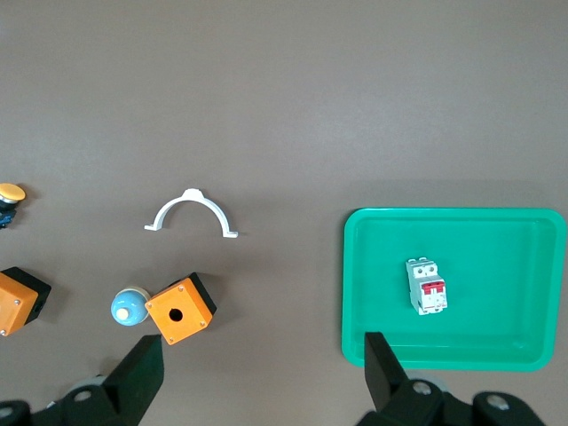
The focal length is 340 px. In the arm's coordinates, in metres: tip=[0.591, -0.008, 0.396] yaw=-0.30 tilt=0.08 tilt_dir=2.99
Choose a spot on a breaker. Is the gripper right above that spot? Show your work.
Breaker: at (427, 284)
Where the gripper would land: (295, 219)
Gap right in the picture: about 0.191 m
Gap up in the picture: about -0.083 m
Picture right, in the arm's axes = (cos(yaw), sin(yaw)) = (cos(-0.30), sin(-0.30)) = (0.955, -0.296)
Picture up, in the arm's axes = (-sin(yaw), cos(yaw)) = (0.296, 0.955)
Move = gap right * picture right + gap up * picture up = 0.191 * (0.955, -0.296) + (-0.083) * (0.296, 0.955) = (0.158, -0.136) m
New position = tip + move = (0.591, -0.008) + (0.158, -0.136) = (0.749, -0.144) m
Length of the move = sqrt(0.158^2 + (-0.136)^2) = 0.208 m
Lined up (within 0.02 m)? 0.208 >= 0.02, so no
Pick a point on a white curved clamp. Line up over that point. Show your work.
White curved clamp: at (192, 194)
Where the gripper would land: (295, 219)
Gap right in the picture: about -0.165 m
Gap up in the picture: about 0.043 m
Picture right, in the arm's axes = (cos(yaw), sin(yaw)) = (cos(-0.30), sin(-0.30)) = (0.955, -0.296)
Picture up, in the arm's axes = (-sin(yaw), cos(yaw)) = (0.296, 0.955)
Move = gap right * picture right + gap up * picture up = -0.165 * (0.955, -0.296) + 0.043 * (0.296, 0.955) = (-0.145, 0.090) m
New position = tip + move = (0.591, -0.008) + (-0.145, 0.090) = (0.446, 0.082) m
Length of the move = sqrt((-0.145)^2 + 0.090^2) = 0.171 m
Already lined up (within 0.02 m)? 0.171 >= 0.02, so no
